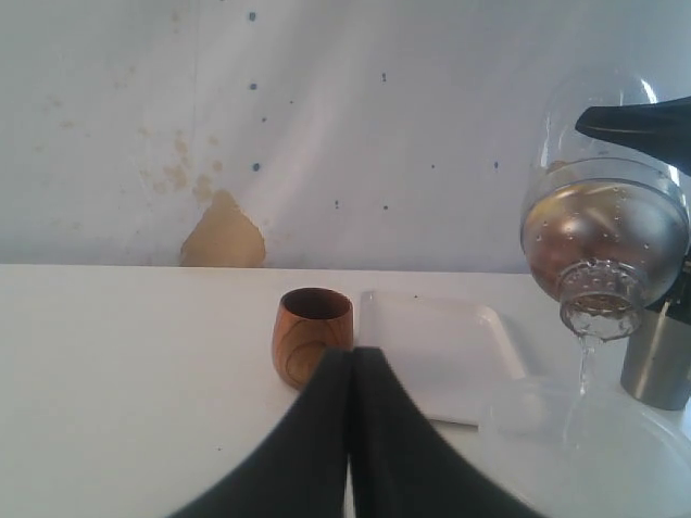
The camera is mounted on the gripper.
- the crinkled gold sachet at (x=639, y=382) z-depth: no crinkled gold sachet visible
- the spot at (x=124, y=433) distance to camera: 359 mm
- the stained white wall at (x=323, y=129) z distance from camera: 597 mm
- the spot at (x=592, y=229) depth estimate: 283 mm
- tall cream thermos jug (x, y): not found
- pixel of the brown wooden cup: (x=312, y=337)
